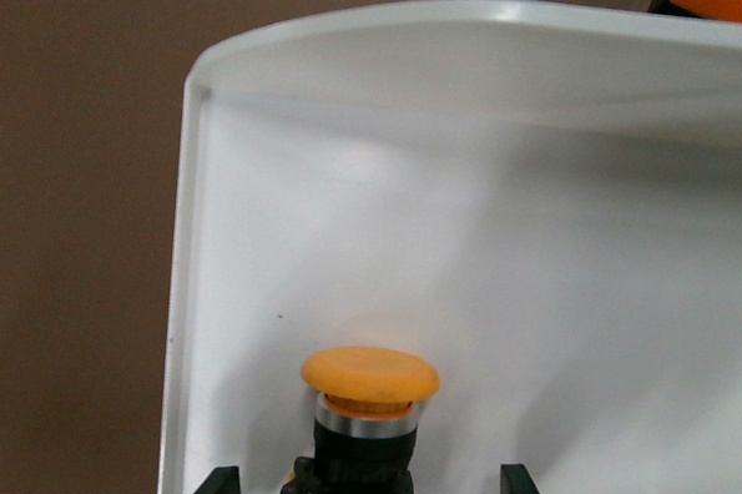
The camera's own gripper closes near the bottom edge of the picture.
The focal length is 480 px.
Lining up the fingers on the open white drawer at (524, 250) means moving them 5.0 cm right and 7.7 cm up.
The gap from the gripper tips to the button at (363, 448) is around 3.8 cm.
